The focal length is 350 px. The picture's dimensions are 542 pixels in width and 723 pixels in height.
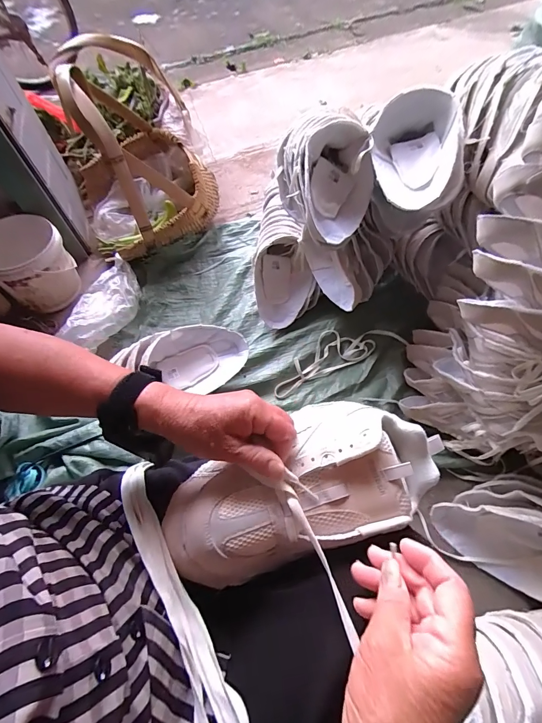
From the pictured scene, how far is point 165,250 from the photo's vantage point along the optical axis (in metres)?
0.982

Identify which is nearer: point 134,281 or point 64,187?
point 134,281

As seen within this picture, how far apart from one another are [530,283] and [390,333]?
450 mm

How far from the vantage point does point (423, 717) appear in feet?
0.582

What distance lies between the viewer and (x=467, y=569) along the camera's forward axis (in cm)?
62.5

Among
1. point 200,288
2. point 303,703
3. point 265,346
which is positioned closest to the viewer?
point 303,703

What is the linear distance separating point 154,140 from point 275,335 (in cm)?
68.7

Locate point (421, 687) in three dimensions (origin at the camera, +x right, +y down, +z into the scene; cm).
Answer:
(8.0, 17.4, 18.5)

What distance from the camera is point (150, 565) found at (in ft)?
1.014

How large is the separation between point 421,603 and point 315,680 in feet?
0.321

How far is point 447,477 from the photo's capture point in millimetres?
707

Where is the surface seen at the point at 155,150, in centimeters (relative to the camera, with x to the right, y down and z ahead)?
(-34.8, -63.5, 104.2)

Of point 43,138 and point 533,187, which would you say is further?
point 43,138

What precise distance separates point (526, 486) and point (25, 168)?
1.226 m

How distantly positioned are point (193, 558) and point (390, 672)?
17.4 cm

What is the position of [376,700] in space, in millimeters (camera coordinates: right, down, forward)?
(57, 183, 186)

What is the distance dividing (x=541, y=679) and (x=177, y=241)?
3.563ft

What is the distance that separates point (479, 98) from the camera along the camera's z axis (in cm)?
60.9

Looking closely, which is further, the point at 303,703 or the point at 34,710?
the point at 303,703

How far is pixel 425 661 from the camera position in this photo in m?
0.195

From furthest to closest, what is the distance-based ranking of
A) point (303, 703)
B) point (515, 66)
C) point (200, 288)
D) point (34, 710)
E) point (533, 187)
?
point (200, 288) > point (515, 66) > point (533, 187) > point (303, 703) > point (34, 710)

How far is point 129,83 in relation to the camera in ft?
3.507

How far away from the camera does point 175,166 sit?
1080 millimetres
